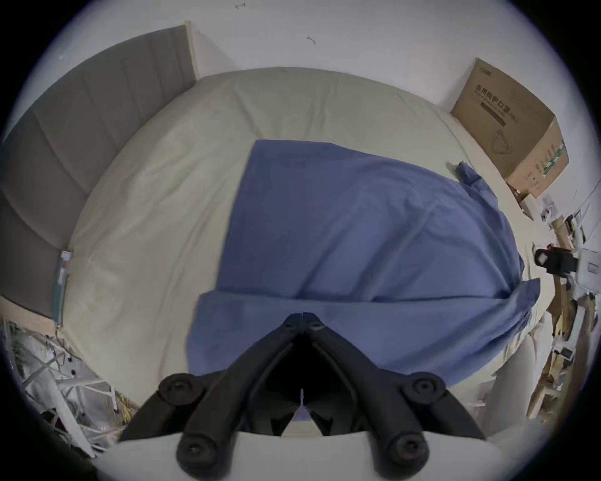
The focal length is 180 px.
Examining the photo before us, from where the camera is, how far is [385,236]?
0.21 meters

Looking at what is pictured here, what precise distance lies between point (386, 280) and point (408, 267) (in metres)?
0.04

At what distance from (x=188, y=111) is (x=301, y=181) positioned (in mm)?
446

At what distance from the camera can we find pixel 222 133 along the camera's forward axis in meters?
0.29

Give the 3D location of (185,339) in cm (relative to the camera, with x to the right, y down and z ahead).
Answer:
(-12.0, 10.3, 14.2)

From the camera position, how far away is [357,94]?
0.44 metres

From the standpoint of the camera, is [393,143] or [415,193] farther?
[393,143]

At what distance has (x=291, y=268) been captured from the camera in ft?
0.61

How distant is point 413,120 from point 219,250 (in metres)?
0.64

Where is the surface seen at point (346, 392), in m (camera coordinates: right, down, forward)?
(0.017, 0.057, 0.050)

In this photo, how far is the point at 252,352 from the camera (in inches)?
2.74

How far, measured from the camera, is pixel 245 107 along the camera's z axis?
0.34 m

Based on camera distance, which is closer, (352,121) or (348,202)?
(348,202)

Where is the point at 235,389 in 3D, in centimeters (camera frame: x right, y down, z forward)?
(-2.2, 5.0, 4.4)

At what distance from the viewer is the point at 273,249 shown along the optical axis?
195 millimetres

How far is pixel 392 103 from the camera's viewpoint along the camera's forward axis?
0.45m

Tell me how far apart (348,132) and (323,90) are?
10.94 inches

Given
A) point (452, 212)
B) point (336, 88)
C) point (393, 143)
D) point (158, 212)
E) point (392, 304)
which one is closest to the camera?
point (392, 304)

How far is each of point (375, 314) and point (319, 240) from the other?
10.6 cm

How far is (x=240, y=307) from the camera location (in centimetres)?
16.4

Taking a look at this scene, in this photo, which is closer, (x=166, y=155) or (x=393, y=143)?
(x=166, y=155)

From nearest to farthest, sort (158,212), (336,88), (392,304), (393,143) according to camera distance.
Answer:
(392,304), (158,212), (393,143), (336,88)

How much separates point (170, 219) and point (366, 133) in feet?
1.29
